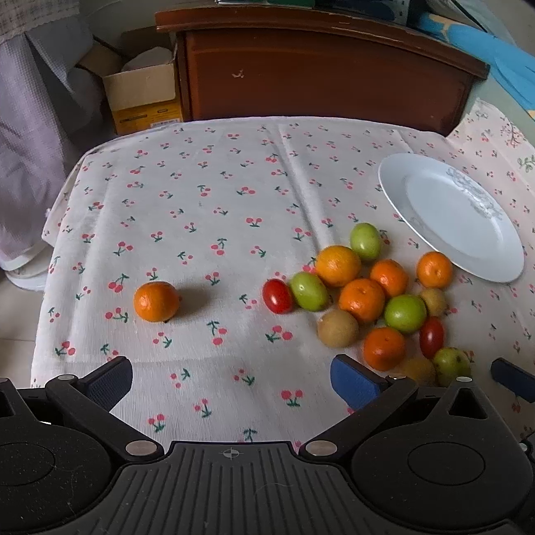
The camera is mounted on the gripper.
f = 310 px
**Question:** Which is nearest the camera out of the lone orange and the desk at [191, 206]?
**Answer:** lone orange

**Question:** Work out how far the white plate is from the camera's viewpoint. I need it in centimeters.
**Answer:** 24

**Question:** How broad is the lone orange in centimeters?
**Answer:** 3

